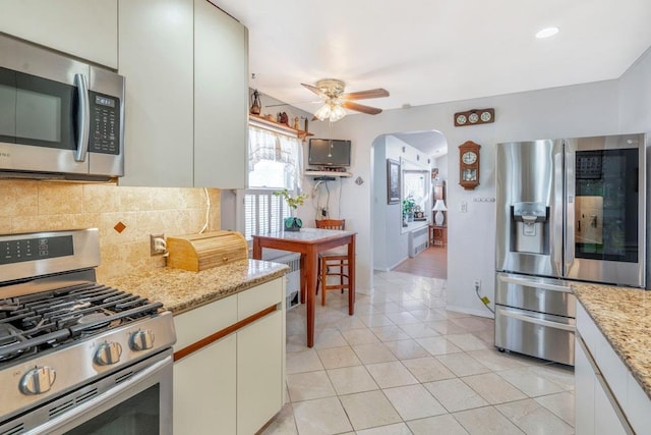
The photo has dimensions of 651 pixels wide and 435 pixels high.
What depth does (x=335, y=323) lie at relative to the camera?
339 centimetres

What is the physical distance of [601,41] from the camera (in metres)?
2.26

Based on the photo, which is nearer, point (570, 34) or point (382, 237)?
point (570, 34)

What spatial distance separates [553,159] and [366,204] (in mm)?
2206

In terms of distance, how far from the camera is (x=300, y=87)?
323 cm

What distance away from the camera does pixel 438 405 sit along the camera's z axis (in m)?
2.09

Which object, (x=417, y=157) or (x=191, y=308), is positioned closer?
(x=191, y=308)

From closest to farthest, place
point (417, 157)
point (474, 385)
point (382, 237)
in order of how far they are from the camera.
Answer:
point (474, 385) → point (382, 237) → point (417, 157)

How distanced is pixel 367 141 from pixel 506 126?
160 cm

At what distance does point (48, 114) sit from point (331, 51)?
6.17 feet

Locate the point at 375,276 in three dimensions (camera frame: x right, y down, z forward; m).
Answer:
(0.84, 0.98, 5.36)

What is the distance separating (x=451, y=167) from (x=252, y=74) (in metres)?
2.38

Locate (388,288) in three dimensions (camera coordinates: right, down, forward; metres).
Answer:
(0.91, 1.03, 4.68)

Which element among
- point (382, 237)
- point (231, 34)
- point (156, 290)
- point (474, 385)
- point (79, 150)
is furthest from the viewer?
point (382, 237)

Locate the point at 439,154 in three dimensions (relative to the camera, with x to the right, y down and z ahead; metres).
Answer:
(3.38, -1.86, 9.55)

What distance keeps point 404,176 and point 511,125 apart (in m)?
3.62

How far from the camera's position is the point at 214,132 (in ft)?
5.91

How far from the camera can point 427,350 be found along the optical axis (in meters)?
2.82

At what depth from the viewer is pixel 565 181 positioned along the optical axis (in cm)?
249

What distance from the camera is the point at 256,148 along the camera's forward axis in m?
3.26

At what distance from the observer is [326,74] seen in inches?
114

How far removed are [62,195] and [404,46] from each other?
7.41 feet

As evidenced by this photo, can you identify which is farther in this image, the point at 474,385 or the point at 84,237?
the point at 474,385
